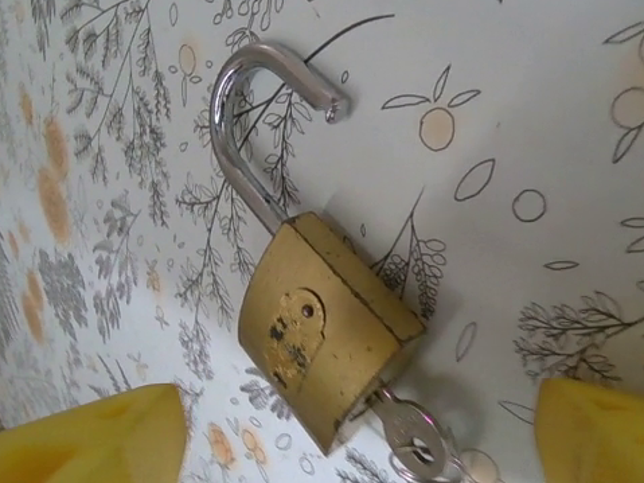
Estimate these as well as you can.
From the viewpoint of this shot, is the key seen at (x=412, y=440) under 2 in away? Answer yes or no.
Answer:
No
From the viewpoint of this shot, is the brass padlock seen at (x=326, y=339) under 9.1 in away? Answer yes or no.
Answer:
Yes
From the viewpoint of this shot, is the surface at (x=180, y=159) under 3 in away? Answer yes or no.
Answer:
No
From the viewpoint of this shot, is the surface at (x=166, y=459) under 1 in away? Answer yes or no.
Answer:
No
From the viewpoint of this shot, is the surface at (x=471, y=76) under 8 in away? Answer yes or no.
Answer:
Yes
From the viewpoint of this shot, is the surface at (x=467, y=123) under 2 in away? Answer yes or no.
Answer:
No
